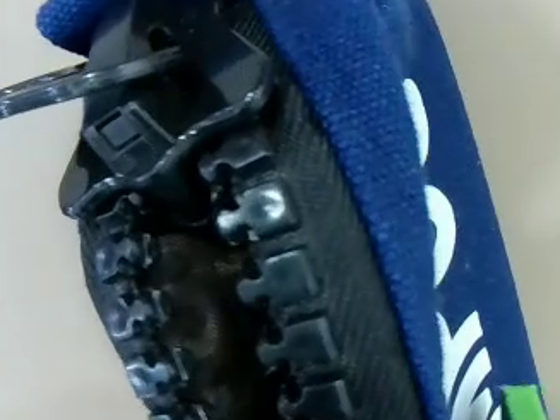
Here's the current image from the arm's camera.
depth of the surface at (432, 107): 13.3 centimetres
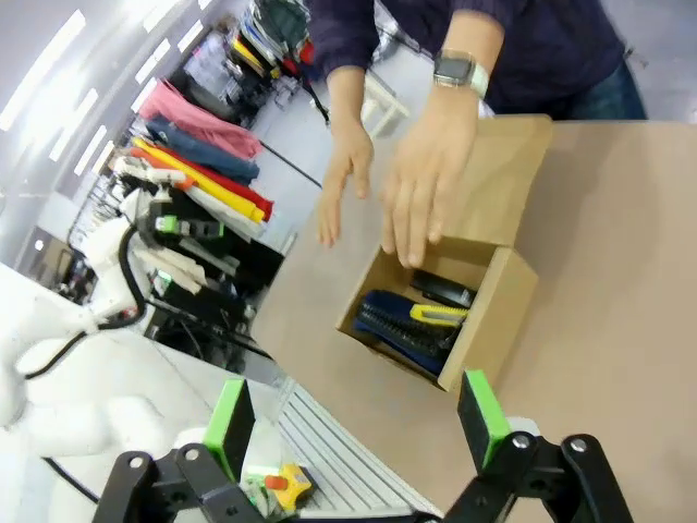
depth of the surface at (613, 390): 33.6 centimetres
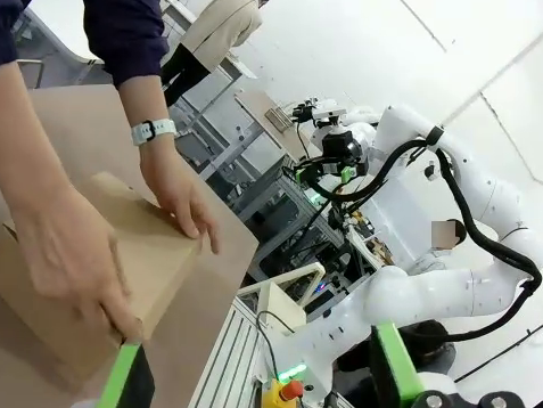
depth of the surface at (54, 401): 36.1 centimetres
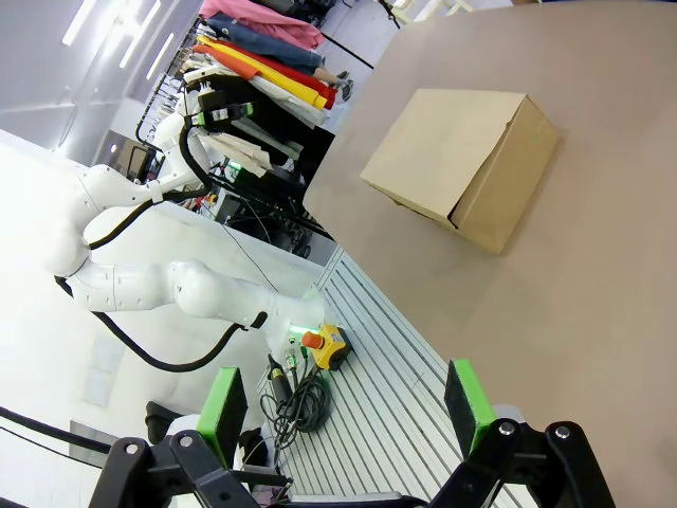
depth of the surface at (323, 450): 81.2 centimetres
